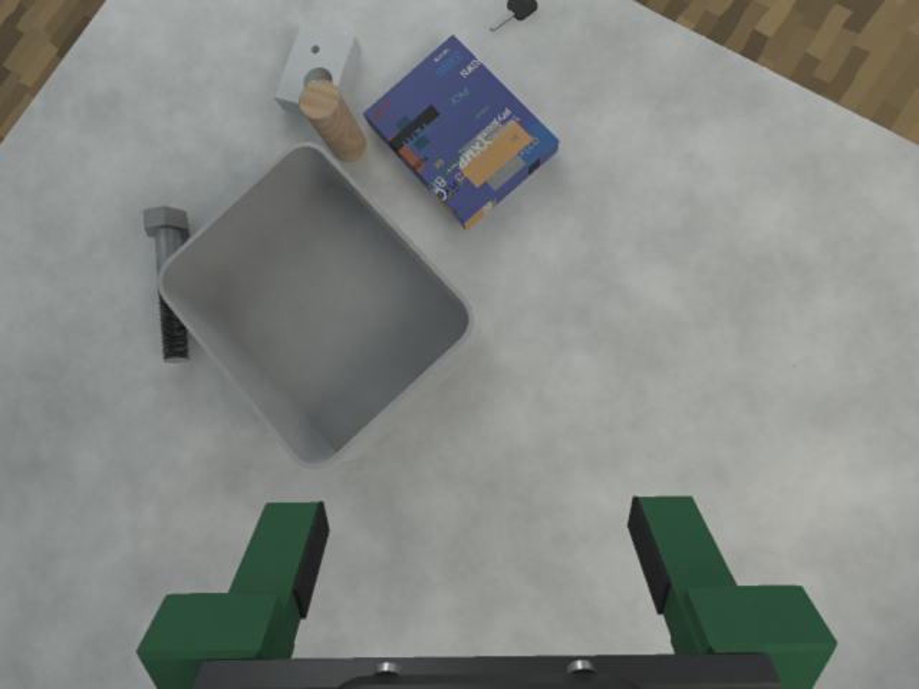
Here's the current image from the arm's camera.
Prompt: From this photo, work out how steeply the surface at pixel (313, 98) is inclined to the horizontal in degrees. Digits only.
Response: 0

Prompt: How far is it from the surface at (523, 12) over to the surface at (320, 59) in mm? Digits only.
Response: 173

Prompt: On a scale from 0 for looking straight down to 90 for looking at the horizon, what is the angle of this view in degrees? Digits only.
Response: 10

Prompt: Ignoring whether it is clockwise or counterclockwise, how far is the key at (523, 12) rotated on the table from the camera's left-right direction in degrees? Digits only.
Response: 35

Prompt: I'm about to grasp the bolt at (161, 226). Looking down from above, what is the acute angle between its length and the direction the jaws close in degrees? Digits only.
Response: 83

